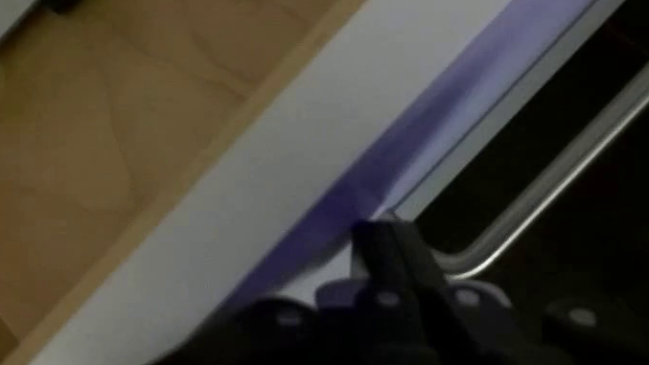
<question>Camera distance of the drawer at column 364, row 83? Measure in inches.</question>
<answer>around 5.1 in</answer>
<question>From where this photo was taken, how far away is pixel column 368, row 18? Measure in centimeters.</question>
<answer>around 12.8 cm</answer>
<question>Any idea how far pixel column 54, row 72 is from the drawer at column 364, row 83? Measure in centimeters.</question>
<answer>around 16.9 cm</answer>
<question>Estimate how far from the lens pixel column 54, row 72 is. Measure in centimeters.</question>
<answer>around 25.6 cm</answer>
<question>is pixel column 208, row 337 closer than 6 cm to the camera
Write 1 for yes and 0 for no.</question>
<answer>0</answer>
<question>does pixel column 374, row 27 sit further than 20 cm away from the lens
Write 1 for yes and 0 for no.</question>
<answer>0</answer>
